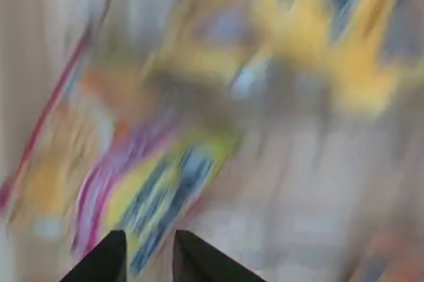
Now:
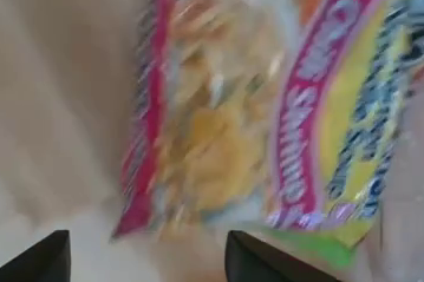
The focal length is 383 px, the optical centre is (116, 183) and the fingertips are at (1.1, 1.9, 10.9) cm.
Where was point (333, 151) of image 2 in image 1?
[116, 212]
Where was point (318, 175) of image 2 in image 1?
[103, 221]
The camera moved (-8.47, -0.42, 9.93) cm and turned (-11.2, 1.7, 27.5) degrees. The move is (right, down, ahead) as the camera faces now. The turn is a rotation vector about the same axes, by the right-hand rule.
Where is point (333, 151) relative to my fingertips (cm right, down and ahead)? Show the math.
In image 1: (116, 212)
Lens distortion: small
Without the rotation = (116, 212) rotated by (11.2, -1.7, -27.5) degrees = (101, 139)
Shift in x = 101 − 333 = -232 px
Pixels from centre = 101 − 116 = -15 px
Depth = (focal length × move right − pixels from centre × move ahead) / shift = (383 × (-8.47) − (-15) × 9.93) / (-232) = (-3244.01 − (-148.95)) / (-232) = -3095.06 / (-232) = 13.3 cm
Right of the camera = (x − centre x) × depth / focal length = (333 − 116) × 13.3 / 383 = 7.5 cm
Down from the camera = (y − centre y) × depth / focal length = (151 − 183) × 13.3 / 383 = -1.1 cm
From the fingertips = (right, down, depth) − fingertips = (7.5, -1.1, 13.3) − (1.1, 1.9, 10.9) = (6.4, -3.0, 2.4) cm
Between the fingers? no
